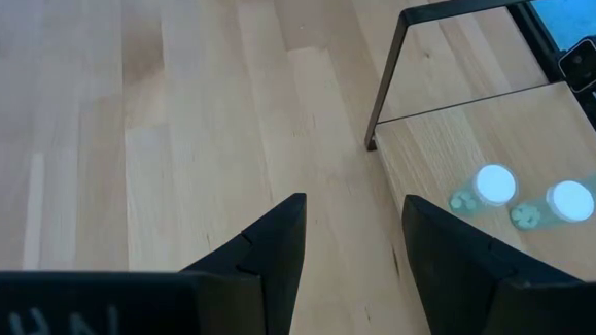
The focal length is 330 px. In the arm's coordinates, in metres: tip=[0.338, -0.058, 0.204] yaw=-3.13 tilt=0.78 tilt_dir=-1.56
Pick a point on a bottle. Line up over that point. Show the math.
Bottle: pixel (489, 190)
Spot straight below the gripper: (339, 270)
Gap right in the image: about 0.097 m
Gap up in the image: about 0.041 m
Image right, in the arm's axes = (cos(yaw), sin(yaw)) = (cos(-3.13), sin(-3.13)) = (-1.000, -0.012)
Image up, in the arm's axes = (-sin(yaw), cos(yaw)) = (0.012, -1.000)
Move = gap right * image right + gap up * image up = 0.097 * (-1.000, -0.012) + 0.041 * (0.012, -1.000) = (-0.097, -0.042) m
New position = tip + move = (0.338, -0.058) + (-0.097, -0.042) = (0.241, -0.100) m
Length of the move = sqrt((-0.097)^2 + (-0.042)^2) = 0.106 m
Lined up before the move (within 0.02 m)? 0.106 >= 0.02, so no
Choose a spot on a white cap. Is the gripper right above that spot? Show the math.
White cap: pixel (568, 197)
Spot straight below the gripper: (339, 270)
Gap right in the image: about 0.150 m
Gap up in the image: about 0.035 m
Image right, in the arm's axes = (cos(yaw), sin(yaw)) = (cos(-3.13), sin(-3.13)) = (-1.000, -0.012)
Image up, in the arm's axes = (-sin(yaw), cos(yaw)) = (0.012, -1.000)
Move = gap right * image right + gap up * image up = 0.150 * (-1.000, -0.012) + 0.035 * (0.012, -1.000) = (-0.150, -0.037) m
New position = tip + move = (0.338, -0.058) + (-0.150, -0.037) = (0.188, -0.095) m
Length of the move = sqrt((-0.150)^2 + (-0.037)^2) = 0.154 m
Lined up (within 0.02 m)? 0.154 >= 0.02, so no
